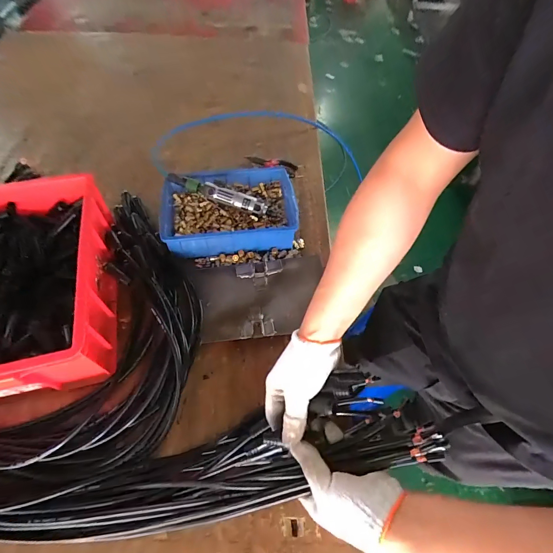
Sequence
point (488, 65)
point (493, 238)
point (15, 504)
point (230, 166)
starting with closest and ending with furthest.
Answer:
1. point (488, 65)
2. point (493, 238)
3. point (15, 504)
4. point (230, 166)

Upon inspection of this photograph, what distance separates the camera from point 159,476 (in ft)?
1.612

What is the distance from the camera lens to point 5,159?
34.76 inches

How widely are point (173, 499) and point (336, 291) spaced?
36.8 cm

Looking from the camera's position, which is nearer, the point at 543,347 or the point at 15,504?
the point at 543,347

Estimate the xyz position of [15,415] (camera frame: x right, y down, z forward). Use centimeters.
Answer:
(-45.1, 24.1, 56.0)

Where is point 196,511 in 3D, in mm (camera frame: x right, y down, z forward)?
(-107, 314, 432)

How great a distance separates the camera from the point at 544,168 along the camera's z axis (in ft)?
0.763

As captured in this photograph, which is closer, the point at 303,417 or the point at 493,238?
the point at 493,238

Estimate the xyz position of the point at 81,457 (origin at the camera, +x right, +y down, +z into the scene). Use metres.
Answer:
(-0.303, 0.281, 0.501)

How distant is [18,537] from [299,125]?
3.562ft

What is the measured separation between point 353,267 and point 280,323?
0.927 ft

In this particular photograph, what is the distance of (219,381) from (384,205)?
42.0 cm

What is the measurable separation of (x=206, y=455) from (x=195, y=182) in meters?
0.568

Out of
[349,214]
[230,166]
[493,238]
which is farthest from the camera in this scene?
[230,166]

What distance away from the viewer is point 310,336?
0.410 m

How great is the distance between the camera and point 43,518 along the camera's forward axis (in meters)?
0.451

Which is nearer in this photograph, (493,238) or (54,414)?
(493,238)

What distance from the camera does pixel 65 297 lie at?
636mm

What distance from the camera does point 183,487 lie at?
45.6 centimetres

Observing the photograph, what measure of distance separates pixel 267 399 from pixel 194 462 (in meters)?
0.184

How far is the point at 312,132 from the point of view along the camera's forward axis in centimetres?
100.7

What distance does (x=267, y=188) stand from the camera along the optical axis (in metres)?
0.805
